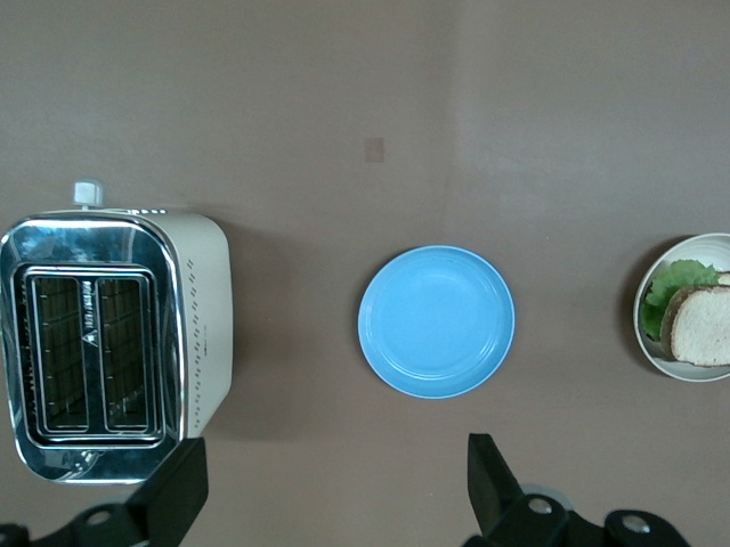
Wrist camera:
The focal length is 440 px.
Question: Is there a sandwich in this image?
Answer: Yes.

